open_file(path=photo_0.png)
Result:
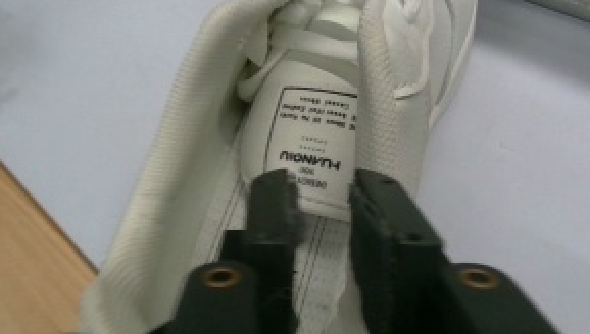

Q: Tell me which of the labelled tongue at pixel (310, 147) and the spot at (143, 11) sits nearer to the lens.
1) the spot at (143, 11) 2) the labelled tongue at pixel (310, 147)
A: 2)
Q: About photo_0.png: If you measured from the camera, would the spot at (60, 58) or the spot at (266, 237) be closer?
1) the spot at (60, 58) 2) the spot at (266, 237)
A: 2)
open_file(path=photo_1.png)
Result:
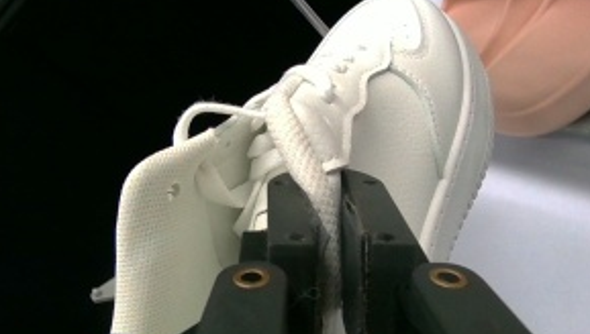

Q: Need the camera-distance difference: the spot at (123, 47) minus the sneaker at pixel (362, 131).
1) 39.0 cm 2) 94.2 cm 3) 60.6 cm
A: 2)
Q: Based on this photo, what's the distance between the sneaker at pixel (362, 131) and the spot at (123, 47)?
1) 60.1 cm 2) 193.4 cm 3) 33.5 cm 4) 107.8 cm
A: 4)
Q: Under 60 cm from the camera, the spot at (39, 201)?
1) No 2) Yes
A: 1)
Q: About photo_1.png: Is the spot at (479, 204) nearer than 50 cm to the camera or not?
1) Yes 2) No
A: 1)
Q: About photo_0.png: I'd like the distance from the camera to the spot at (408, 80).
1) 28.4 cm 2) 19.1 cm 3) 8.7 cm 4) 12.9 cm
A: 4)
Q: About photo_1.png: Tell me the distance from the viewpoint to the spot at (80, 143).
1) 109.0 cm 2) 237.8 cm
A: 1)
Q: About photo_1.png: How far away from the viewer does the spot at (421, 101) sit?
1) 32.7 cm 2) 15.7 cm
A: 2)
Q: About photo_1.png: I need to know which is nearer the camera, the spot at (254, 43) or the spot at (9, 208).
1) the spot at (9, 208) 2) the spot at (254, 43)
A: 1)
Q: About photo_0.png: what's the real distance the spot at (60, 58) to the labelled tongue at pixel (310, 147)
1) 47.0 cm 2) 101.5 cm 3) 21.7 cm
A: 3)
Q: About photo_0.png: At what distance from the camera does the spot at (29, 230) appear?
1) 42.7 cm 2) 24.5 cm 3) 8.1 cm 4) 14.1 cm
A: 2)
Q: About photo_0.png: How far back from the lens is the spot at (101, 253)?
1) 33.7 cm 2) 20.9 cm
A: 2)
